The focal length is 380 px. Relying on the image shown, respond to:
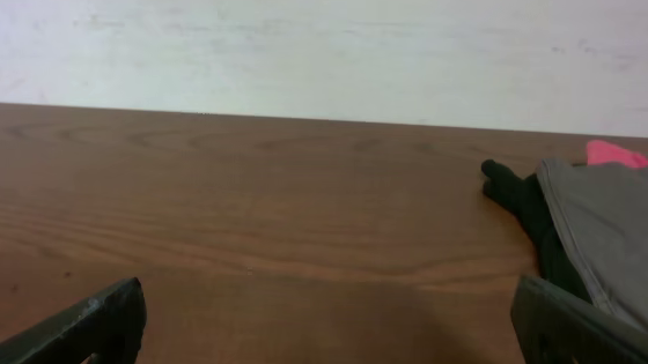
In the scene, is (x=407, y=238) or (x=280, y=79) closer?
(x=407, y=238)

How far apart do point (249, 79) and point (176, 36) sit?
126mm

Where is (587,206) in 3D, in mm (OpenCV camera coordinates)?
(239, 22, 337)

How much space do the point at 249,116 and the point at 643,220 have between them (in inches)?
20.50

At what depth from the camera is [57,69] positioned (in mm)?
619

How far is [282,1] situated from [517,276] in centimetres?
45.3

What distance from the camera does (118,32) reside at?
57.4 cm

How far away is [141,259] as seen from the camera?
0.341 metres

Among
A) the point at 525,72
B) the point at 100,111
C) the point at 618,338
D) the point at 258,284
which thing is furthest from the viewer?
the point at 100,111

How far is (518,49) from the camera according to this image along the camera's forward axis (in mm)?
520

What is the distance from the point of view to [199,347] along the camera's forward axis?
0.270 metres

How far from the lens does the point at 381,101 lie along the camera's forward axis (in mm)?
583

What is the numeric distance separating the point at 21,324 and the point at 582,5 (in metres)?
0.693

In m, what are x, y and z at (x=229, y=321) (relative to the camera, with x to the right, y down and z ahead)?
(-0.071, 0.106, 0.288)

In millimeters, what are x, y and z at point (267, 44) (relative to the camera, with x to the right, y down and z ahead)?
(-84, -207, 557)

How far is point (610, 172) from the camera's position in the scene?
370 millimetres

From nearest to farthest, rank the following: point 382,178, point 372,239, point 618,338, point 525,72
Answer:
point 618,338
point 372,239
point 382,178
point 525,72

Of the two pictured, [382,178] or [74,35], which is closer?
[382,178]

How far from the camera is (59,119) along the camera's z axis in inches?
23.66

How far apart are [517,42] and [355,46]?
22.7cm

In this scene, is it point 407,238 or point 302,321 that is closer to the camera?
point 302,321

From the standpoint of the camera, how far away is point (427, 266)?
340mm

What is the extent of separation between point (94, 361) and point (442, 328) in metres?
0.256
